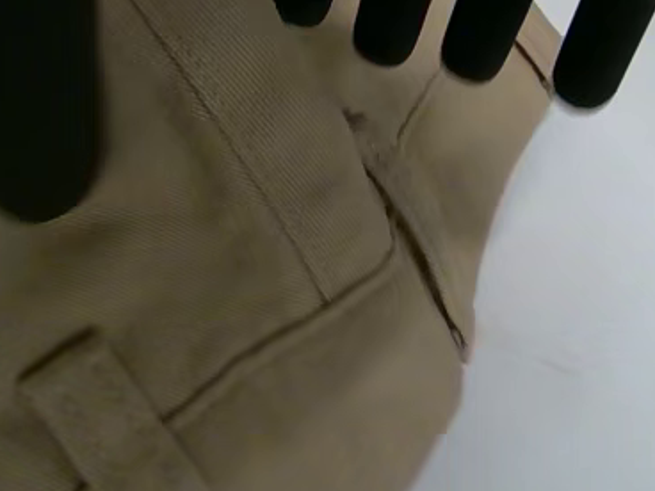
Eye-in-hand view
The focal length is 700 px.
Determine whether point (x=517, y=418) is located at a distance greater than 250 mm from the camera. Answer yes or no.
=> no
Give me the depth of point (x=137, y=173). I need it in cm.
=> Approximately 10.7 cm.
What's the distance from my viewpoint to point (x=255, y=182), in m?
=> Roughly 0.112 m.
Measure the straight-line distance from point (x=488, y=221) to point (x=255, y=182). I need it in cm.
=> roughly 10.1 cm
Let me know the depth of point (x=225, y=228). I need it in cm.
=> Its depth is about 11.2 cm.
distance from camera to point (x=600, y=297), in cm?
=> Maybe 20.6 cm.
